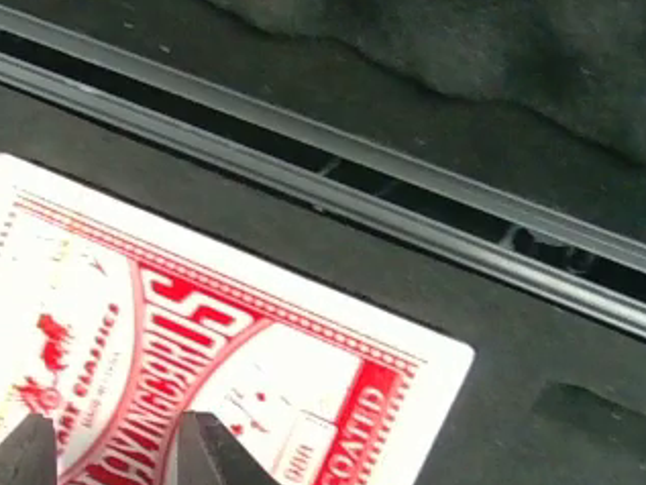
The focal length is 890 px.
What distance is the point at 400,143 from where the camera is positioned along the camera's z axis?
0.155 metres

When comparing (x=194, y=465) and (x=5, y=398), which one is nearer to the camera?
(x=194, y=465)

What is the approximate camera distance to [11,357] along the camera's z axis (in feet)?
0.500

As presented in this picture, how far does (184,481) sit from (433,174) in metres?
0.065

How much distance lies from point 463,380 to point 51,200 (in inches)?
3.01

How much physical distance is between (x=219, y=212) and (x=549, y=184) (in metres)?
0.054

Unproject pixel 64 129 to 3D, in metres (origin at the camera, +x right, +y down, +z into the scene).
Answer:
(-0.048, -0.021, 0.161)

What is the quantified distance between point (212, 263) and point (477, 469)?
0.056 m

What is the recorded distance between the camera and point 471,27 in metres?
0.153

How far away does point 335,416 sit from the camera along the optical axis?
0.487ft

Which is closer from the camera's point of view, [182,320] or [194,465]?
[194,465]

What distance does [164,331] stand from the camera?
0.495 feet

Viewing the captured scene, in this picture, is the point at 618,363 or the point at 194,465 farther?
the point at 618,363

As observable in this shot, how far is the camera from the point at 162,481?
0.491 feet

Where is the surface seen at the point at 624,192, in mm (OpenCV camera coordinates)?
(47, -7, 156)

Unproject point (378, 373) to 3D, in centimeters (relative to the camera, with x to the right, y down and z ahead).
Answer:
(0.8, 2.2, 14.9)

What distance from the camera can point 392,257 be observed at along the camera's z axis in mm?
155

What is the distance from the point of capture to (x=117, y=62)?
0.157 metres

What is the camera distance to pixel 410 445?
148 millimetres

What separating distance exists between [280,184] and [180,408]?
1.68 inches
